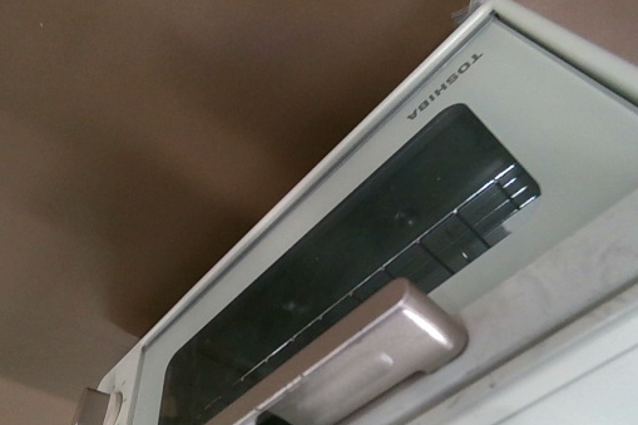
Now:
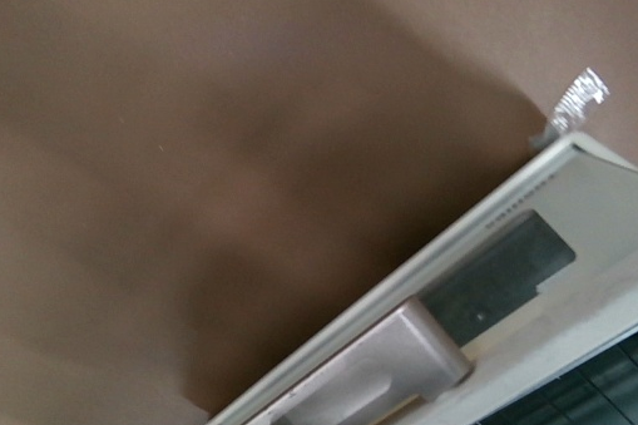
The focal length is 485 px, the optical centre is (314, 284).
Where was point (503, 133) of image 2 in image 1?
[424, 8]
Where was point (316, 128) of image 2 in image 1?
out of view
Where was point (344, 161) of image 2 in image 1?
[250, 39]
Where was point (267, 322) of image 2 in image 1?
[186, 233]
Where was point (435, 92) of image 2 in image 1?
out of view
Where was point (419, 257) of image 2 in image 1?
[338, 150]
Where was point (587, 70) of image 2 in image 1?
out of view
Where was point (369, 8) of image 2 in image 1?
out of view
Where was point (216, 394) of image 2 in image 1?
[140, 316]
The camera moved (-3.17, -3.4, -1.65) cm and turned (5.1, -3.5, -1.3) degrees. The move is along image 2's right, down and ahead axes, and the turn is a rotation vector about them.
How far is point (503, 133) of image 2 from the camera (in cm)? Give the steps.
In image 1: (424, 8)
Lens distortion: small
Without the rotation = (424, 8) rotated by (-5.1, 3.5, 1.3) degrees = (456, 62)
Shift in y = 62 − 133 = -71 px
Pixels from centre = 62 − 284 = -222 px
Depth = (focal length × move down − pixels from centre × move ahead) / shift = (485 × (-3.4) − (-222) × (-1.65)) / (-71) = (-1649 − 366.3) / (-71) = -2015.3 / (-71) = 28.4 cm
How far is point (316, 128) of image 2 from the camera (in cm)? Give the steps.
In image 1: out of view, so can't triangulate
Depth by eye ≈ 26.5 cm
